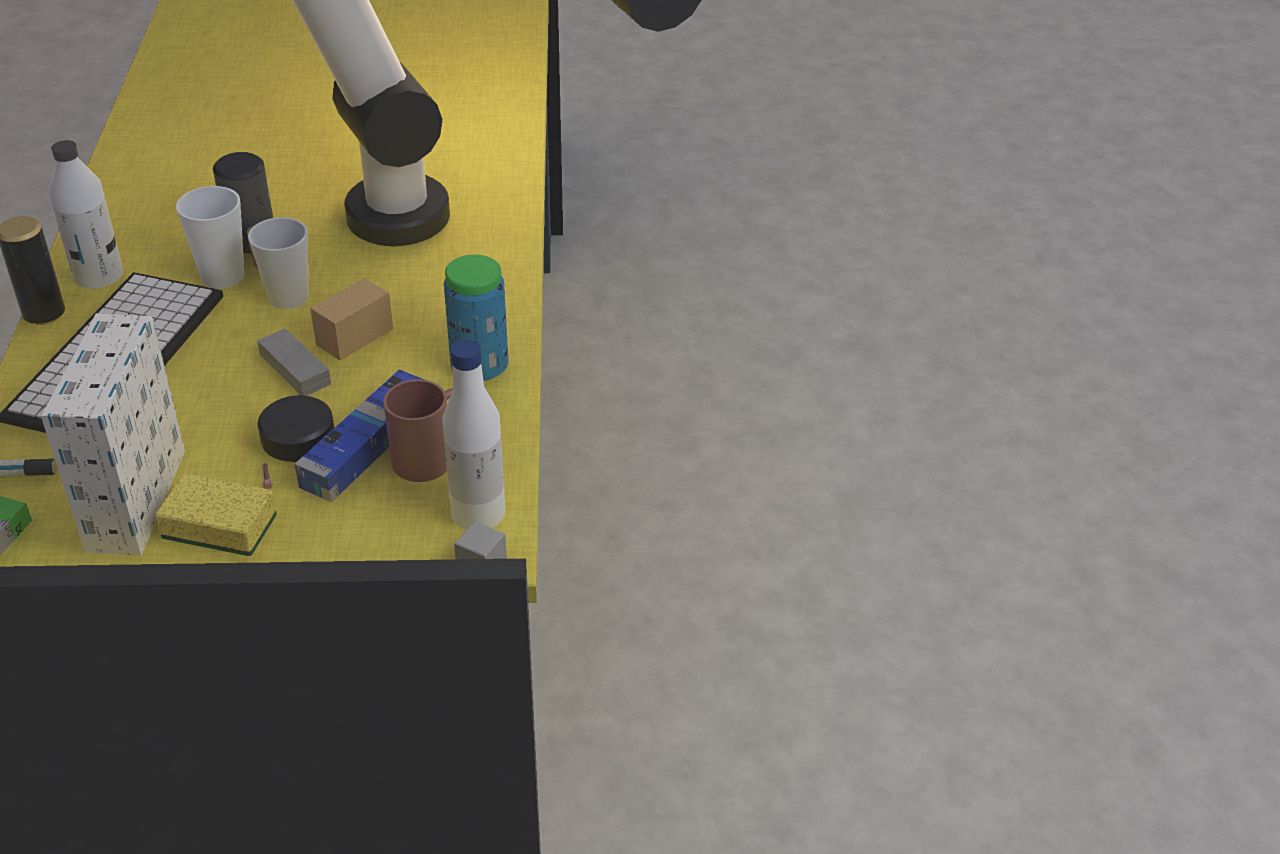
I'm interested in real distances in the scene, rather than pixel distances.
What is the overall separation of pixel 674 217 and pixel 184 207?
1789mm

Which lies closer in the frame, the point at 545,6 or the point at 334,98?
the point at 334,98

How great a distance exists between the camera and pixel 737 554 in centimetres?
279.5

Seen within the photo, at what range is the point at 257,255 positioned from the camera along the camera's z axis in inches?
75.56

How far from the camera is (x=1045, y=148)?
12.705ft

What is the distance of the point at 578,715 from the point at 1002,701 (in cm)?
70.4

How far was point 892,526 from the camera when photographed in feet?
9.367

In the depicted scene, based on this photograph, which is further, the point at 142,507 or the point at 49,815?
the point at 142,507

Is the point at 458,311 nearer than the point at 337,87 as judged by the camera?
Yes

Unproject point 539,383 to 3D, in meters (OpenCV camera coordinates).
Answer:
(-0.123, -0.053, 1.873)

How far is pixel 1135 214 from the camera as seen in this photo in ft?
11.984

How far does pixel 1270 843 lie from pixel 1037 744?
14.58 inches

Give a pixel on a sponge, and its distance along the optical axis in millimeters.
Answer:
(216, 514), 1641 millimeters

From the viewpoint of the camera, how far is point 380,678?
45.65 inches

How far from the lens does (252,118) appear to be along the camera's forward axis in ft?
7.650

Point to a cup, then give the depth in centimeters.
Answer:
(214, 234), 194.2 centimeters

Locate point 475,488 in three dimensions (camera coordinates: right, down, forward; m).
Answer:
(-0.175, 0.066, 1.638)

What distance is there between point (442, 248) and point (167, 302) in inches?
14.44

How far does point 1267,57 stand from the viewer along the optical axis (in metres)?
4.251
